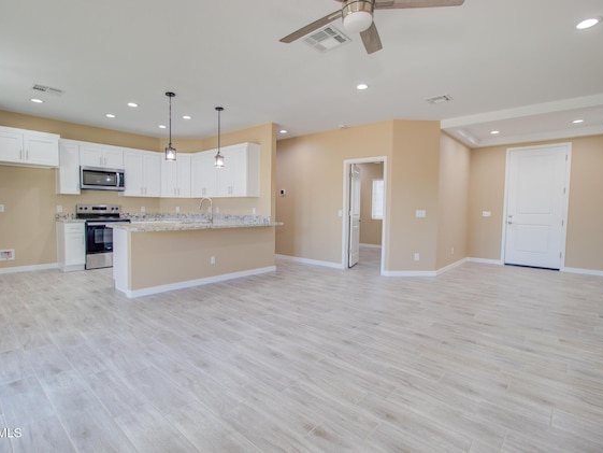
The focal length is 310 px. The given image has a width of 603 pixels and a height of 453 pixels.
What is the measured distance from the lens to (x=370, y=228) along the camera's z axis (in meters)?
9.58

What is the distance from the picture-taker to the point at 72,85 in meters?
3.90

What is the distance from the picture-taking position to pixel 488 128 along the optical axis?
567 cm

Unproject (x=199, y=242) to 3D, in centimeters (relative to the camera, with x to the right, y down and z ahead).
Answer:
(-160, 25, 473)

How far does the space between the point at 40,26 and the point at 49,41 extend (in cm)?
26

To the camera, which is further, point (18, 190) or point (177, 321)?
point (18, 190)

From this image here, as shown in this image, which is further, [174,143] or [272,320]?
[174,143]

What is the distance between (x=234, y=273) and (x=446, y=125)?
4461 millimetres

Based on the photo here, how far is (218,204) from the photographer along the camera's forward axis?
6.94m

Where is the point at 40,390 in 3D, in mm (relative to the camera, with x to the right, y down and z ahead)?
(-1760, 1100, 1999)

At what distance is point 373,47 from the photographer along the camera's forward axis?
7.54 feet

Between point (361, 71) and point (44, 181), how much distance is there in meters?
5.83

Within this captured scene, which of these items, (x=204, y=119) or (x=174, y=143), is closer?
(x=204, y=119)

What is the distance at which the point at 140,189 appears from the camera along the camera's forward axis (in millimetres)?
6533

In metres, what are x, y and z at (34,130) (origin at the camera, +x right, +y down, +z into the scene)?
(-4.72, -1.69, 5.25)

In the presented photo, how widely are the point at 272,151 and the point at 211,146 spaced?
2.05 metres

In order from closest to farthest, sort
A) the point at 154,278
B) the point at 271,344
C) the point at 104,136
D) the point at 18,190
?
1. the point at 271,344
2. the point at 154,278
3. the point at 18,190
4. the point at 104,136

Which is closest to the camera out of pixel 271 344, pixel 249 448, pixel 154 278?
pixel 249 448

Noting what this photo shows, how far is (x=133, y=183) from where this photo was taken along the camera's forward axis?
252 inches

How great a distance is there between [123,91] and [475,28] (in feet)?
13.7

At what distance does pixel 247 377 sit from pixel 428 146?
485 cm

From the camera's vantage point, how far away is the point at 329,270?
6.04 metres

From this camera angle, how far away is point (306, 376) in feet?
7.52
